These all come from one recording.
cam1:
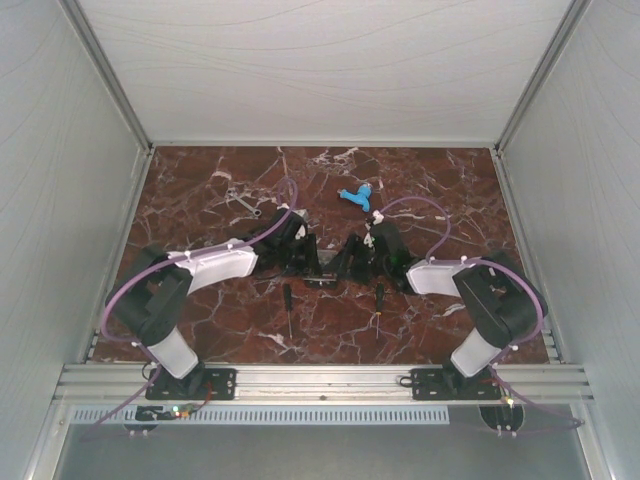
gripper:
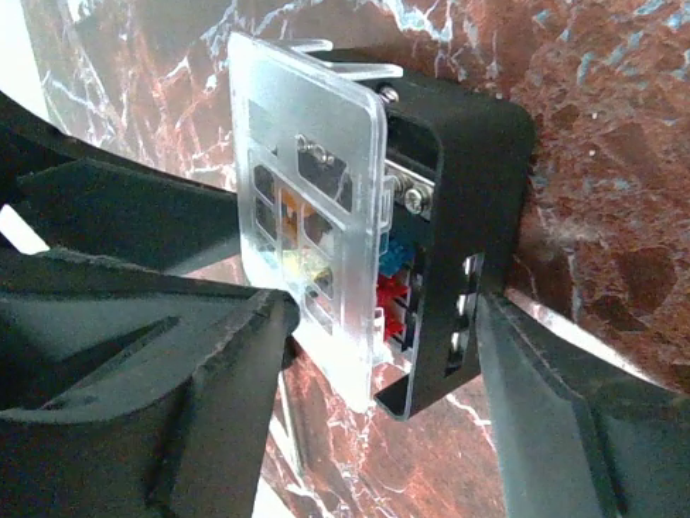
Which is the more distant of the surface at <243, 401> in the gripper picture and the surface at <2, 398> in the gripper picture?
surface at <2, 398> in the gripper picture
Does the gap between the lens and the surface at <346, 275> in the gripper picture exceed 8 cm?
Yes
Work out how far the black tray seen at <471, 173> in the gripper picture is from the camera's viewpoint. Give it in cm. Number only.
12.0
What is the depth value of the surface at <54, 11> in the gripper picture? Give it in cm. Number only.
46.3
